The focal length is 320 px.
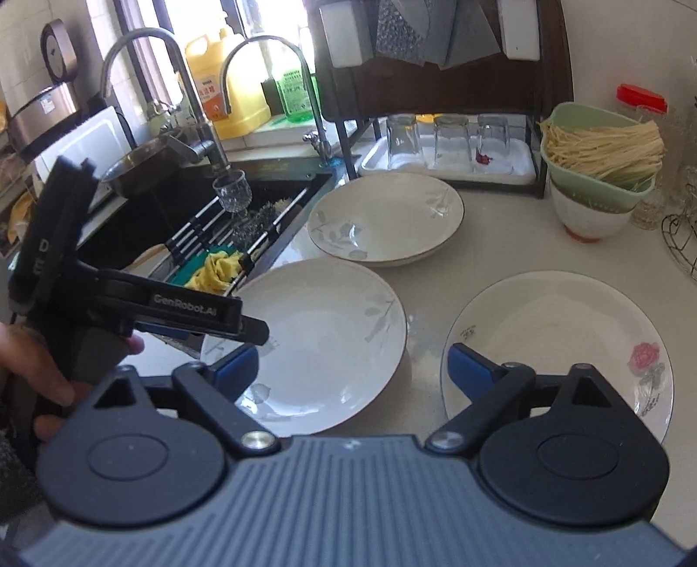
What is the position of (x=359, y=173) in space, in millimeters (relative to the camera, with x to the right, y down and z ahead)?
(7, -152, 496)

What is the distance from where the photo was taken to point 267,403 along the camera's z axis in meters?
0.25

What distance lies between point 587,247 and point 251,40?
54.7cm

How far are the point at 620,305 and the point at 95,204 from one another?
1.17 m

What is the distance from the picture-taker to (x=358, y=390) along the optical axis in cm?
24.5

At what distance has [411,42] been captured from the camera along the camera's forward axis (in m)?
0.33

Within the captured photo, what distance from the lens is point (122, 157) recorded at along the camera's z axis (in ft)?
2.54

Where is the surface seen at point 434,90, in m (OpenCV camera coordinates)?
(0.122, -0.274, 0.429)

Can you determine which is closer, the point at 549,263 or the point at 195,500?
the point at 195,500

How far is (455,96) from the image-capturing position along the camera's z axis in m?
0.42

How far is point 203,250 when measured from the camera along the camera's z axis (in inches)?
23.52

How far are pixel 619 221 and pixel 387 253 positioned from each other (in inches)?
10.69

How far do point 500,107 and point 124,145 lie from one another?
1060mm

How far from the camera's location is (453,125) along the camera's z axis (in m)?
0.43

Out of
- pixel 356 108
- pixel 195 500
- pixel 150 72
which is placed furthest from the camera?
pixel 150 72

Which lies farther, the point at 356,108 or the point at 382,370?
the point at 356,108

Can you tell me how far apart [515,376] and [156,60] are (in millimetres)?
1374

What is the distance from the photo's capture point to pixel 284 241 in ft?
1.40

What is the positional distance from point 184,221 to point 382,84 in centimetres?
68.5

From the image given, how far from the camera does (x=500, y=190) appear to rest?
16.39 inches

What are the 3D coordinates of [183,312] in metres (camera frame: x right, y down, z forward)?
(-0.098, 0.025, 0.164)

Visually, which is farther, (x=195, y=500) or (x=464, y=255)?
(x=464, y=255)

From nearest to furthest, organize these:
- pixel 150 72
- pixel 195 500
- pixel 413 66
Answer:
pixel 195 500 → pixel 413 66 → pixel 150 72
